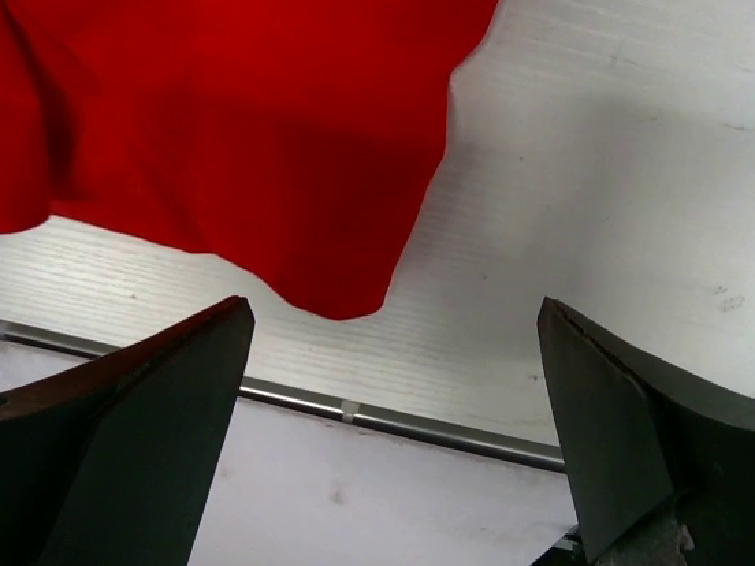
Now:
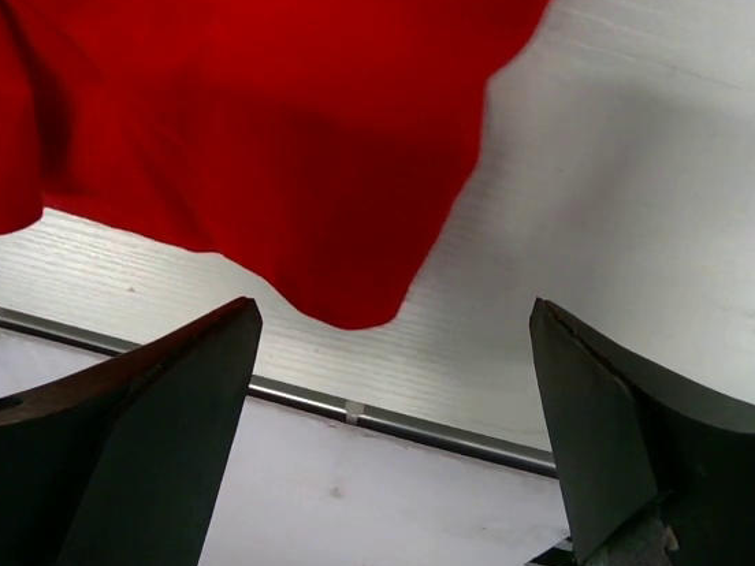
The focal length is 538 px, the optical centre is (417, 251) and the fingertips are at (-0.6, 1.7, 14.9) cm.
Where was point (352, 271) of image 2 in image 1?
[339, 265]
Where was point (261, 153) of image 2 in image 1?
[251, 156]
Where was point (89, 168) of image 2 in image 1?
[91, 176]
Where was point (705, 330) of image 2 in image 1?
[674, 307]
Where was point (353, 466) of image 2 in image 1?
[350, 466]
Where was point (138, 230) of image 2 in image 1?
[139, 234]
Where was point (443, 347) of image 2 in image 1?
[432, 340]
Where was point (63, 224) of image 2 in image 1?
[68, 234]
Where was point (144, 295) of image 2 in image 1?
[145, 302]
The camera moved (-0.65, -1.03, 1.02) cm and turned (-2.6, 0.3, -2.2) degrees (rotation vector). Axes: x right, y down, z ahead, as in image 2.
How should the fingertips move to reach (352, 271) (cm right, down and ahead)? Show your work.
Same point in image 1: (339, 265)
Lens distortion: small
Corrected for the turn = (339, 265) rotated by (2.6, -0.3, 2.2) degrees = (336, 238)
Shift in y = 238 - 271 = -33 px
Pixels from centre = 238 - 251 = -13 px
Depth = (focal length * move down - pixels from centre * move ahead) / shift = (538 * (-1.03) - (-13) * 1.02) / (-33) = (-554.14 - (-13.26)) / (-33) = -540.88 / (-33) = 16.4 cm
Right of the camera = (x - centre x) * depth / focal length = (352 - 417) * 16.4 / 538 = -2.0 cm
Down from the camera = (y - centre y) * depth / focal length = (271 - 251) * 16.4 / 538 = 0.6 cm
Offset = (right, down, depth) - fingertips = (-2.0, 0.6, 16.4) - (-0.6, 1.7, 14.9) = (-1.4, -1.1, 1.5) cm
Between the fingers? no
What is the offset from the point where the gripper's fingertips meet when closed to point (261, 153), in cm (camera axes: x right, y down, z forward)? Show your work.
Same point in image 1: (251, 156)
Lens distortion: small
Corrected for the turn = (251, 156) rotated by (2.6, -0.3, 2.2) degrees = (251, 124)
Shift in y = 124 - 153 = -29 px
Pixels from centre = 124 - 251 = -127 px
Depth = (focal length * move down - pixels from centre * move ahead) / shift = (538 * (-1.03) - (-127) * 1.02) / (-29) = (-554.14 - (-129.54)) / (-29) = -424.6 / (-29) = 14.6 cm
Right of the camera = (x - centre x) * depth / focal length = (261 - 417) * 14.6 / 538 = -4.2 cm
Down from the camera = (y - centre y) * depth / focal length = (153 - 251) * 14.6 / 538 = -2.7 cm
Offset = (right, down, depth) - fingertips = (-4.2, -2.7, 14.6) - (-0.6, 1.7, 14.9) = (-3.6, -4.4, -0.3) cm
Between the fingers? no
